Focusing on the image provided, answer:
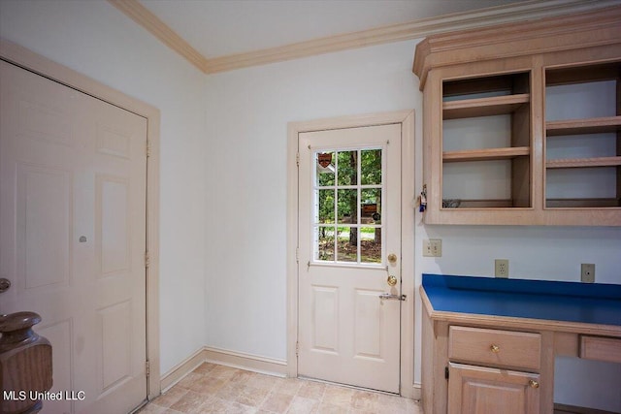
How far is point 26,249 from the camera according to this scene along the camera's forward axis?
1.30 m

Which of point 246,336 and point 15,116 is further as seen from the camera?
point 246,336

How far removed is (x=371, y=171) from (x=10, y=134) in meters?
1.96

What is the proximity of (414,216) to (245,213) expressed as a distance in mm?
1332

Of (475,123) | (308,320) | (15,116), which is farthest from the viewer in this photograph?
(308,320)

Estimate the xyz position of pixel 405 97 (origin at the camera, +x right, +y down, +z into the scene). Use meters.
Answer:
(0.67, -0.78, 1.98)

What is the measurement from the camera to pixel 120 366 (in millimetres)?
1737

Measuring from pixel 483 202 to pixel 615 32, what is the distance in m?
1.04

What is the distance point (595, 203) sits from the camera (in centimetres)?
165

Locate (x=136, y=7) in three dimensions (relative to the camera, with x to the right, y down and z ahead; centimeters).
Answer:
(-110, -126, 176)

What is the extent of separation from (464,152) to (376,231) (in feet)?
2.49

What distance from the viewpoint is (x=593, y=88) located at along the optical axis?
1.67m

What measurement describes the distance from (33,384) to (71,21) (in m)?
1.82

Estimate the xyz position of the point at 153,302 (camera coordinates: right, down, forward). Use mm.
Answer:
(-1103, 676, 1961)

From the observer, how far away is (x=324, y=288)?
2145mm

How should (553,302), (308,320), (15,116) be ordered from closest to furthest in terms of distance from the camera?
1. (15,116)
2. (553,302)
3. (308,320)

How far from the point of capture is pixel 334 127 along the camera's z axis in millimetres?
2107

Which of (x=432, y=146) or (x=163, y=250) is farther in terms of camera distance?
(x=163, y=250)

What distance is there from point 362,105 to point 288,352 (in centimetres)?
199

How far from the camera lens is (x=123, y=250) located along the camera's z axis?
1758 millimetres

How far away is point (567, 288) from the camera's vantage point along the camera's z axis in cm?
170

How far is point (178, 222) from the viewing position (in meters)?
2.18
